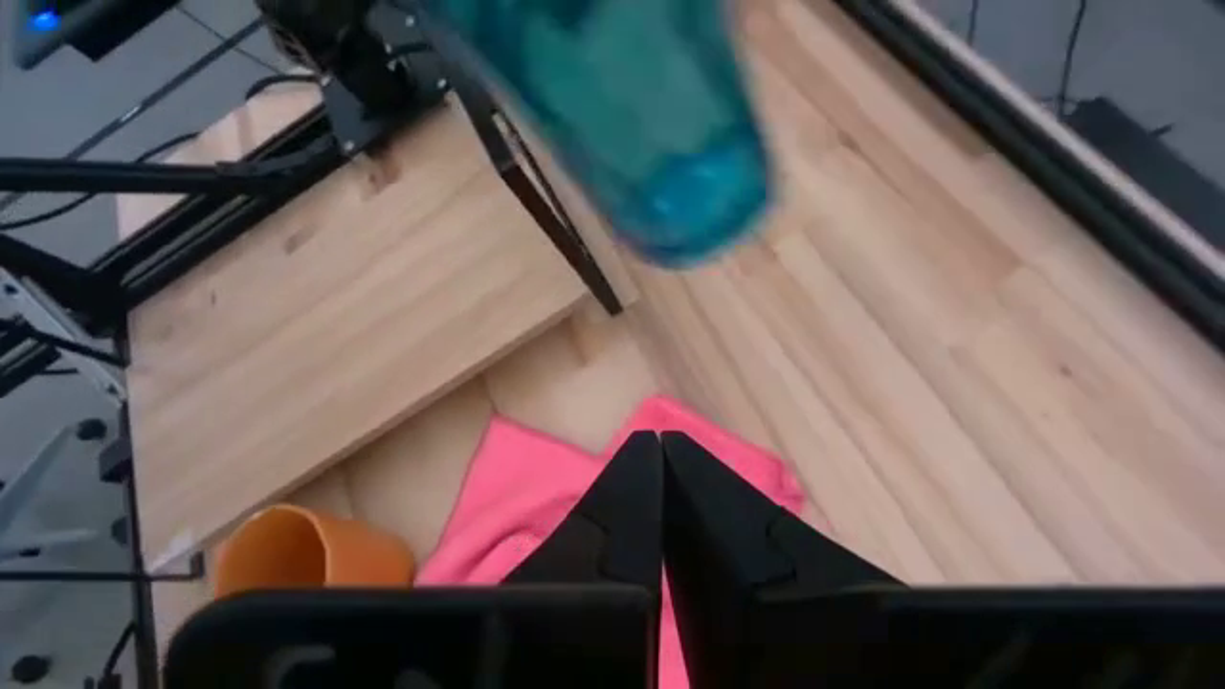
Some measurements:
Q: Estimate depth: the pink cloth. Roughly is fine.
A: 418 mm
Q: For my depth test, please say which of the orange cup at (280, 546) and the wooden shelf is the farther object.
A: the wooden shelf
